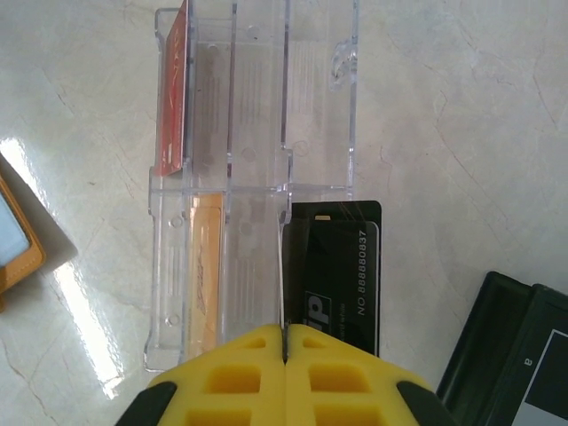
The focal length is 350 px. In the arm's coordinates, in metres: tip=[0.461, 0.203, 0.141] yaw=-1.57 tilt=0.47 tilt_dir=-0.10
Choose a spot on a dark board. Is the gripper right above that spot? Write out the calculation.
Dark board: at (514, 346)
Where the gripper would land: (274, 271)
Offset right in the picture ~ 0.121 m
Offset up in the picture ~ -0.034 m
Picture right, in the arm's axes = (cos(yaw), sin(yaw)) = (cos(-1.57), sin(-1.57)) = (0.001, -1.000)
Picture up, in the arm's axes = (-sin(yaw), cos(yaw)) = (1.000, 0.001)
Move = offset right * picture right + offset up * picture up = 0.121 * (0.001, -1.000) + (-0.034) * (1.000, 0.001) = (-0.034, -0.121) m
Target = tip + move = (0.461, 0.203) + (-0.034, -0.121) = (0.427, 0.082) m
Distance to move = sqrt((-0.034)**2 + (-0.121)**2) = 0.126 m
Lined up (within 0.02 m)? 0.126 >= 0.02, so no
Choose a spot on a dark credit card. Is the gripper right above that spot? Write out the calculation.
Dark credit card: at (333, 275)
Where the gripper would land: (274, 271)
Offset right in the picture ~ 0.017 m
Offset up in the picture ~ 0.015 m
Picture right, in the arm's axes = (cos(yaw), sin(yaw)) = (cos(-1.57), sin(-1.57)) = (0.001, -1.000)
Picture up, in the arm's axes = (-sin(yaw), cos(yaw)) = (1.000, 0.001)
Move = offset right * picture right + offset up * picture up = 0.017 * (0.001, -1.000) + 0.015 * (1.000, 0.001) = (0.015, -0.017) m
Target = tip + move = (0.461, 0.203) + (0.015, -0.017) = (0.476, 0.186) m
Distance to move = sqrt(0.015**2 + (-0.017)**2) = 0.023 m
Lined up (within 0.02 m)? 0.023 >= 0.02, so no
